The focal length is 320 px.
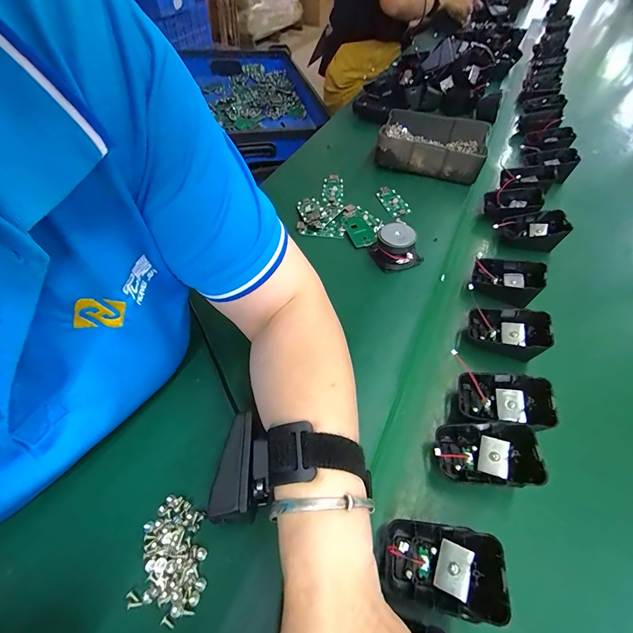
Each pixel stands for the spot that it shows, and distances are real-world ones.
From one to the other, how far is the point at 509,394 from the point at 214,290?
0.850ft

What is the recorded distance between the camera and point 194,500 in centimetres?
24.4

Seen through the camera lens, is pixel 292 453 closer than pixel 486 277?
Yes

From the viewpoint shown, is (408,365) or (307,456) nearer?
(307,456)

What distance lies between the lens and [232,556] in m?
0.223

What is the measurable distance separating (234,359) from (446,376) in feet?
0.681

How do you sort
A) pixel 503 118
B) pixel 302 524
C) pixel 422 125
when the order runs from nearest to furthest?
1. pixel 302 524
2. pixel 422 125
3. pixel 503 118

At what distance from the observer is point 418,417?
288mm

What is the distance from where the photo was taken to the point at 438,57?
2.341 ft

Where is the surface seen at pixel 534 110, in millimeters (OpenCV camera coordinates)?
(426, -402, 633)

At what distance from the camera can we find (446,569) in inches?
8.28

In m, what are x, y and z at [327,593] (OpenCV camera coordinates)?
(0.005, 0.139, 0.163)

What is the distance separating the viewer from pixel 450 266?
1.316ft

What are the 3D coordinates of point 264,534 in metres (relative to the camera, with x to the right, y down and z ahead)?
(-0.036, 0.150, 0.223)

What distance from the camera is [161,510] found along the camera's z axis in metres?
0.238

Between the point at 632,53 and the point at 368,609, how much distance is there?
1803 mm

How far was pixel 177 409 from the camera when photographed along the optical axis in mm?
289

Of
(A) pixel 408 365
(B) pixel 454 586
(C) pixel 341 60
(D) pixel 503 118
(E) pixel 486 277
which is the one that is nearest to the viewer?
(B) pixel 454 586

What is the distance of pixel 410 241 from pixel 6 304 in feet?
1.112

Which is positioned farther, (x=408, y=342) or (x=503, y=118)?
(x=503, y=118)

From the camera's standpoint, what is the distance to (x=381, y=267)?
1.291ft

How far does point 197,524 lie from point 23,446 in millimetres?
124

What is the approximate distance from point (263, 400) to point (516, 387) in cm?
21.6
